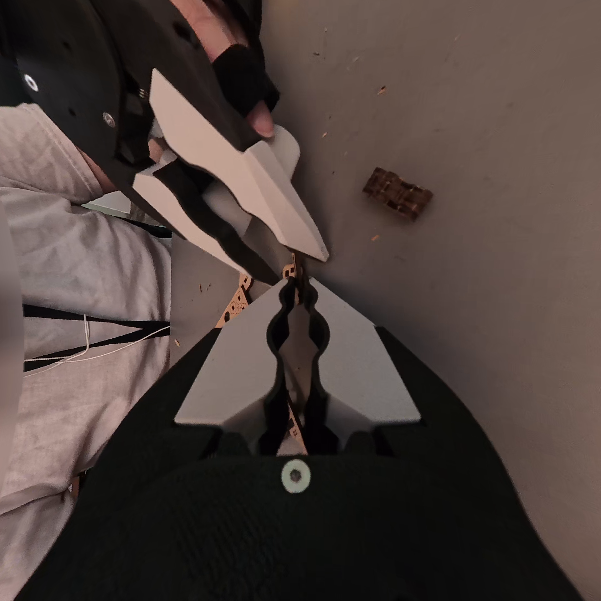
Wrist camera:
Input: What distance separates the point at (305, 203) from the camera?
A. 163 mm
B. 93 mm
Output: A. 163 mm
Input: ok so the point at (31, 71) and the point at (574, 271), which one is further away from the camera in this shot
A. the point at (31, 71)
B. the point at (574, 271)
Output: A. the point at (31, 71)
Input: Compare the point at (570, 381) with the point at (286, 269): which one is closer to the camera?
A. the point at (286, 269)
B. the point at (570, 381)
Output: B. the point at (570, 381)
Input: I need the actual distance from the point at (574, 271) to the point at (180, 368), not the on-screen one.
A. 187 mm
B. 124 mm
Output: B. 124 mm
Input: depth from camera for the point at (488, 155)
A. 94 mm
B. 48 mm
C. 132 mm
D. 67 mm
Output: A. 94 mm
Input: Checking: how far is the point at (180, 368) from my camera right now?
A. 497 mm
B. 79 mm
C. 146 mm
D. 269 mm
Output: B. 79 mm
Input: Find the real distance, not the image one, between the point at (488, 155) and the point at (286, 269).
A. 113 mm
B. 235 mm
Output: A. 113 mm
